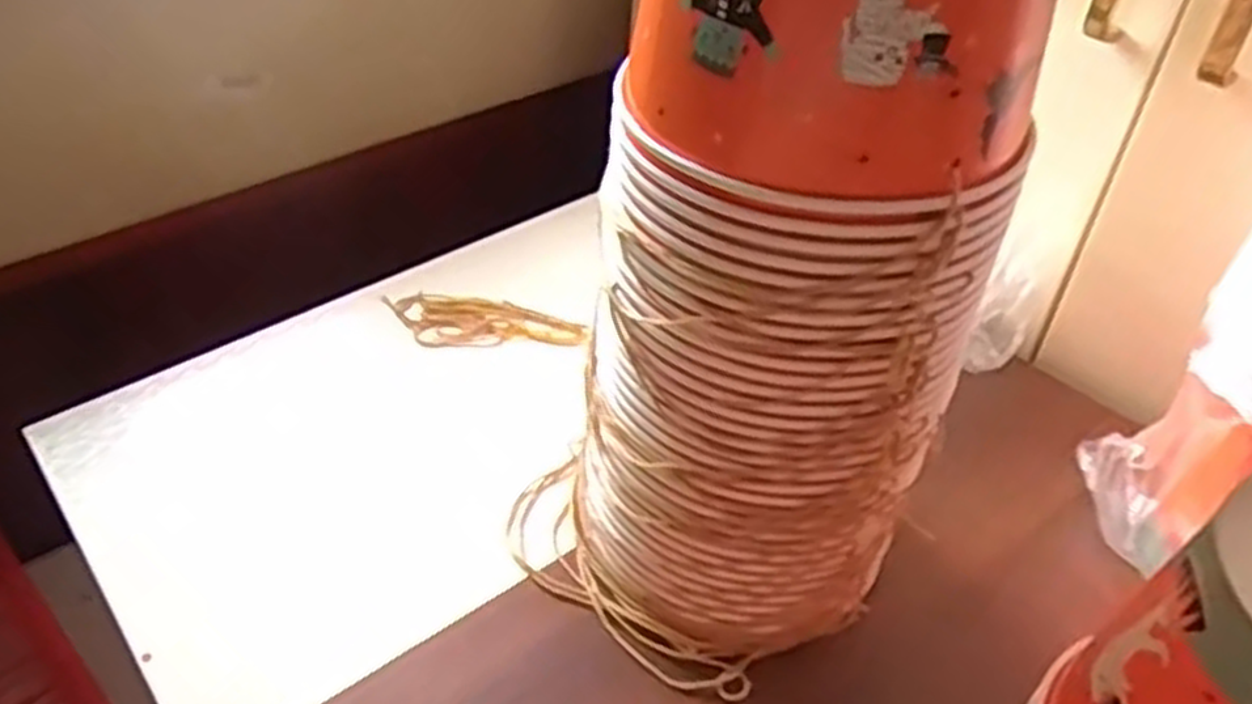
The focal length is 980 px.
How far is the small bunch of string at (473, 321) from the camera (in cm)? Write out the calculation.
Edge pixels: (396, 317), (587, 330)
True size ≈ 14.0 cm
Size in pixels = √((587 - 396)² + (330 - 317)²) = 191 px
Depth = focal length · true size / size in pixels = 980 · 14.0 / 191 = 71.8 cm
